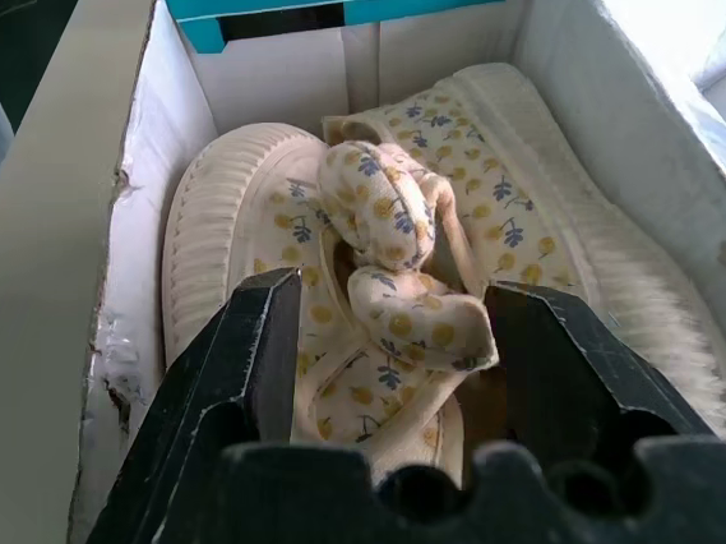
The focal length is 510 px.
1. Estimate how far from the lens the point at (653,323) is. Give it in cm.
About 10.4cm.
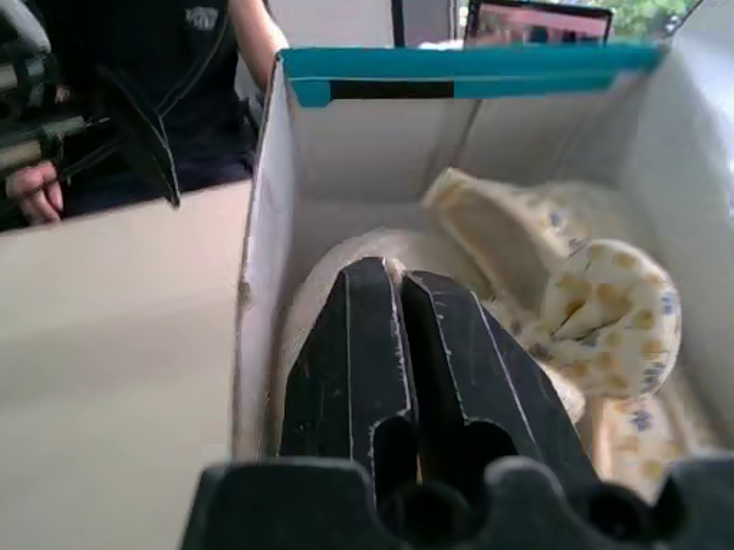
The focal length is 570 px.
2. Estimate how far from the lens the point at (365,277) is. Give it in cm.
About 8.6cm.
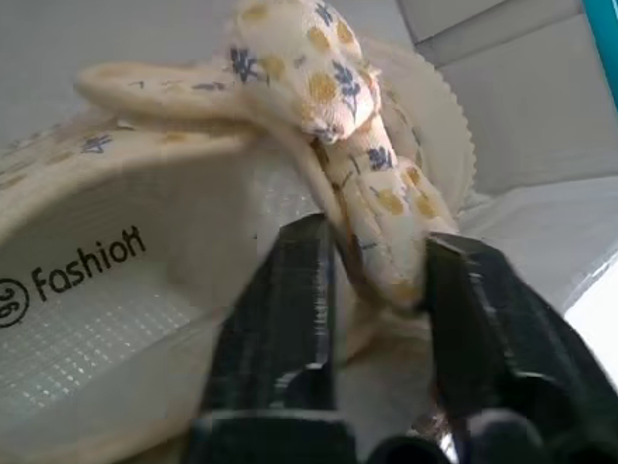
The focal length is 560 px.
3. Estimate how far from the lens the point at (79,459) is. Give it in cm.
About 10.3cm.
